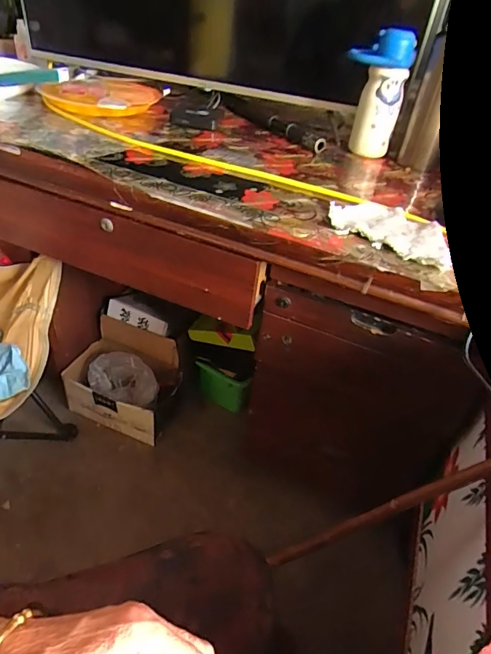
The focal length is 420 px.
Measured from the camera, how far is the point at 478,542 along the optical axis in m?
0.531

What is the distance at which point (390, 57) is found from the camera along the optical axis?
788 millimetres

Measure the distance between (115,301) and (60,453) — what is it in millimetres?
422

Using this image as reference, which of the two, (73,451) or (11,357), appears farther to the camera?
(73,451)

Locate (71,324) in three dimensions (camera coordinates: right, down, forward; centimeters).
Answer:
(-47.9, -0.7, 116.8)

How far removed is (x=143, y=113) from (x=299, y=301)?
58.3cm

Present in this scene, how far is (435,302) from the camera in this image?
21.48 inches

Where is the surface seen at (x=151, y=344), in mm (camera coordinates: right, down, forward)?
(-263, 50, 1182)

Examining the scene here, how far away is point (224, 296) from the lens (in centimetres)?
69.0

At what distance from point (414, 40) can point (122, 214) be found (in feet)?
2.066

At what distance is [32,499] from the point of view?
100.7 centimetres

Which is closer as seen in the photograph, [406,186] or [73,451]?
[406,186]

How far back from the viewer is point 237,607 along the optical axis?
1.438ft

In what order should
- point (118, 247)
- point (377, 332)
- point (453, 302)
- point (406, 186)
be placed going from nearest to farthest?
point (453, 302) < point (377, 332) < point (118, 247) < point (406, 186)

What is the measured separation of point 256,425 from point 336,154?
0.606m

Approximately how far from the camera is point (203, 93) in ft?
3.501

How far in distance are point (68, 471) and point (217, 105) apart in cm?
98.7

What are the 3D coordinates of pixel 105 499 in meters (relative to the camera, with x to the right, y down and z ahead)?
(-0.347, 0.429, 1.055)

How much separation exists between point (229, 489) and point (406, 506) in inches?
23.46

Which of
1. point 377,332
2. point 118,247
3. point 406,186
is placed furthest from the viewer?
point 406,186

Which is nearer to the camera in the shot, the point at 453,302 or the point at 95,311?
the point at 453,302

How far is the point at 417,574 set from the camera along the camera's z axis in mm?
710

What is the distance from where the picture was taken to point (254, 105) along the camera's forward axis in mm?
1096
